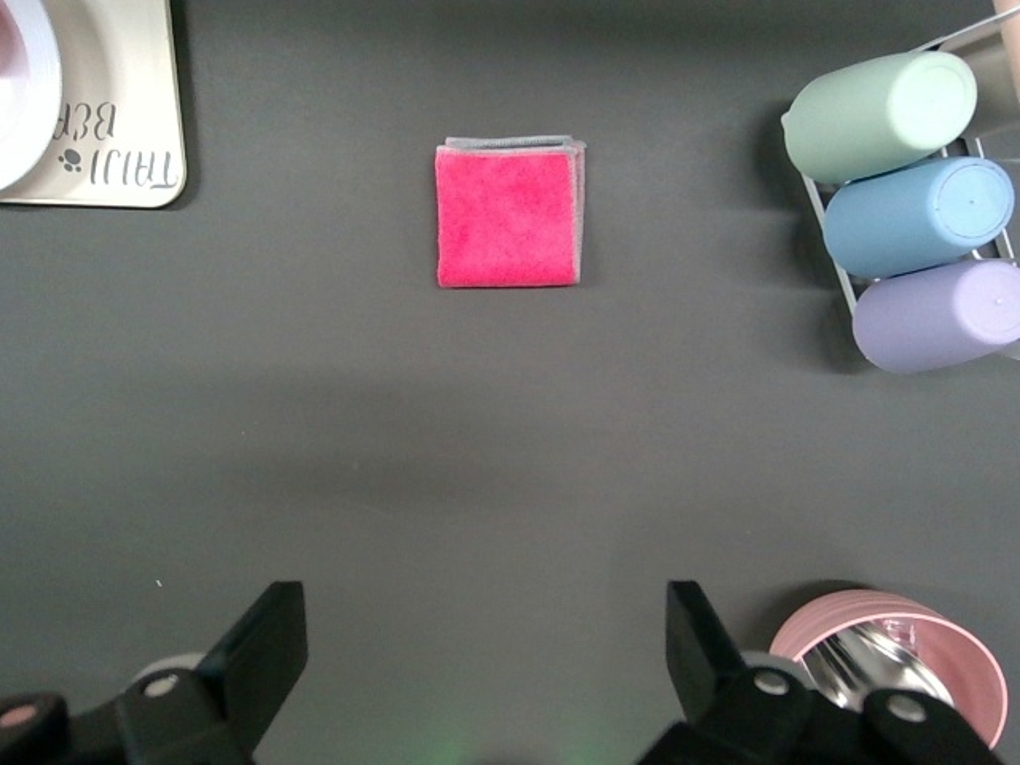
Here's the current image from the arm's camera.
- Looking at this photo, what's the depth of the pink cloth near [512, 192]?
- The depth is 512 millimetres.
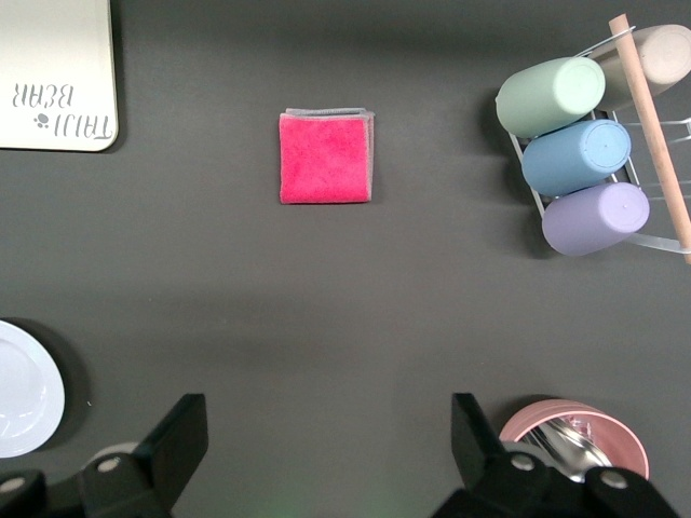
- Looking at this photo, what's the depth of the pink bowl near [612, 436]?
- The depth is 562 millimetres.
